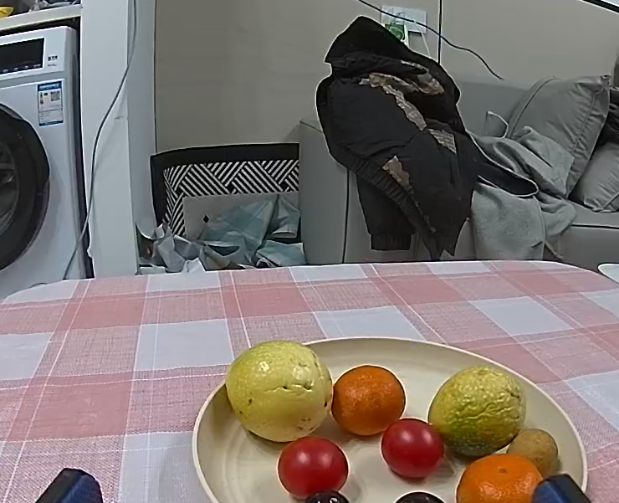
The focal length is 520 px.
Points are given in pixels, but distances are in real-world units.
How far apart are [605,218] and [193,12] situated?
174.3cm

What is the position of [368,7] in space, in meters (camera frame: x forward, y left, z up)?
(2.012, -0.242, 1.048)

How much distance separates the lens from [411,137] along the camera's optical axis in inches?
50.34

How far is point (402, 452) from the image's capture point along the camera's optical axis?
26.6cm

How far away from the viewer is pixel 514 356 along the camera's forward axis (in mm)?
435

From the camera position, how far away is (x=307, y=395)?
28.8cm

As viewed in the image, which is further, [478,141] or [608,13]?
[608,13]

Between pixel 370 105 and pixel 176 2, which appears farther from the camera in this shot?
pixel 176 2

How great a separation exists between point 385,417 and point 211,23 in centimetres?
198.7

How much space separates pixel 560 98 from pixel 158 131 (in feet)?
5.162

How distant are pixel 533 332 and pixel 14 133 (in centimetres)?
145.3

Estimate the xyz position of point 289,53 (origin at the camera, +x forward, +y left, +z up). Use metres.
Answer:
(2.027, 0.086, 0.826)

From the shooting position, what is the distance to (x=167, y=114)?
2033mm

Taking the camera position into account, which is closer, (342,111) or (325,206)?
(342,111)

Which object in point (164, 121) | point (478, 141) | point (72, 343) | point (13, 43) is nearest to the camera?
point (72, 343)

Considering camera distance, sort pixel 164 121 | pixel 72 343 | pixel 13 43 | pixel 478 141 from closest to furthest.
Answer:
pixel 72 343 < pixel 13 43 < pixel 478 141 < pixel 164 121

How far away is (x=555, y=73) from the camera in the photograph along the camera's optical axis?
7.180ft

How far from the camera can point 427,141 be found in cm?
128.8

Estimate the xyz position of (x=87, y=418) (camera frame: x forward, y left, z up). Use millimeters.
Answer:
(330, 160, -114)

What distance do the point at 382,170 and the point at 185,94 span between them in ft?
3.654

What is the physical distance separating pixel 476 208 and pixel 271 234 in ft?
3.295

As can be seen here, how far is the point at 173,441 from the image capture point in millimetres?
313

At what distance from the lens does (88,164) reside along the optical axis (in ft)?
4.805
